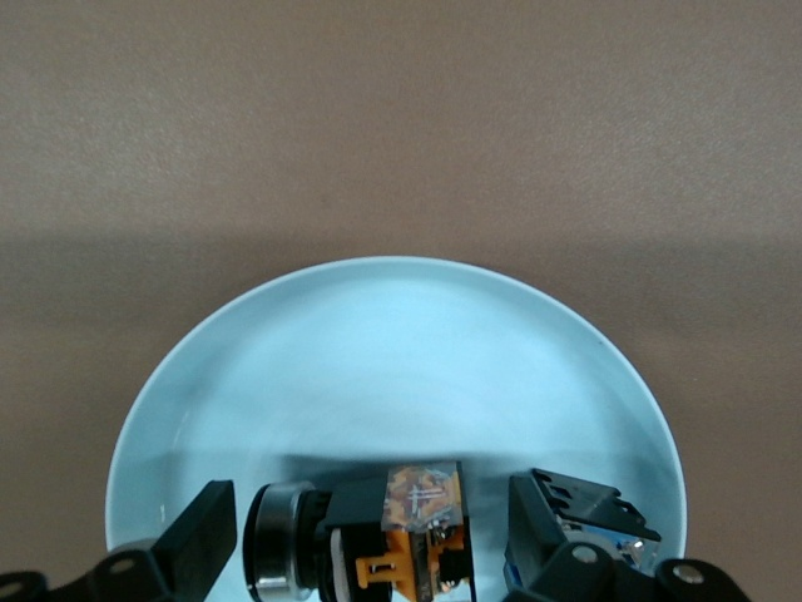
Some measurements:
Judging by the wrist camera, the tool tip reaches alignment with the light blue plate near (346, 369) by moving up.
